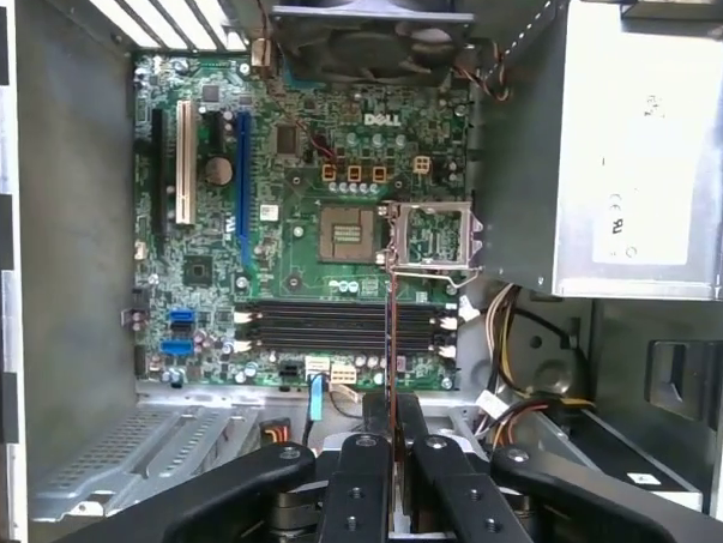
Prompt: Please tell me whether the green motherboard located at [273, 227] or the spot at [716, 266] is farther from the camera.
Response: The green motherboard located at [273, 227] is more distant.

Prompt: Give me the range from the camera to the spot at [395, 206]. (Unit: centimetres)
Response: Its depth is about 34.8 cm.

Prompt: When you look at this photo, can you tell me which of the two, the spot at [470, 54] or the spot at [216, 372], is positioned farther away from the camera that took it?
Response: The spot at [216, 372] is further.

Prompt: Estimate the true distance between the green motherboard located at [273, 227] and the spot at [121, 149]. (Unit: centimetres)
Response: Roughly 12.0 cm.

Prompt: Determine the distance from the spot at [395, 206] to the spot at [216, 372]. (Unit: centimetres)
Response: Just about 18.5 cm.

